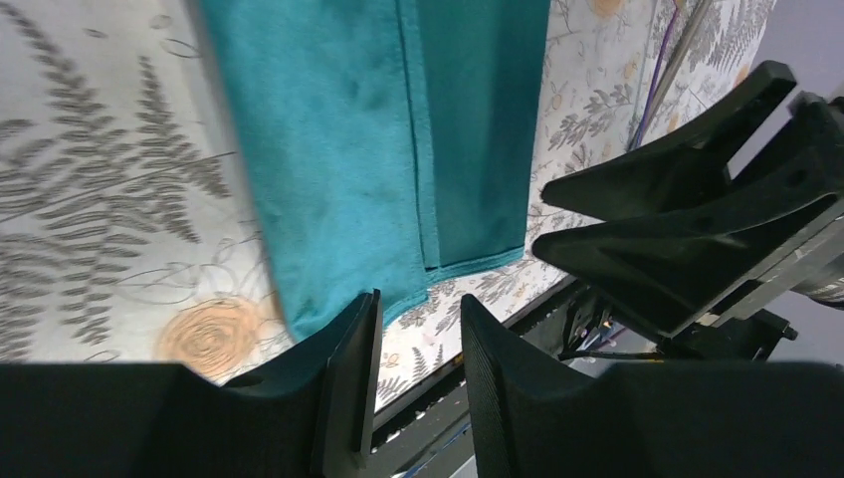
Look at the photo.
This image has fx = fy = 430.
Work out how far the gripper fingertips are from the teal cloth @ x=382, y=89. Use a full sentence.

The separation between the fingertips and the teal cloth measures 3.3 inches.

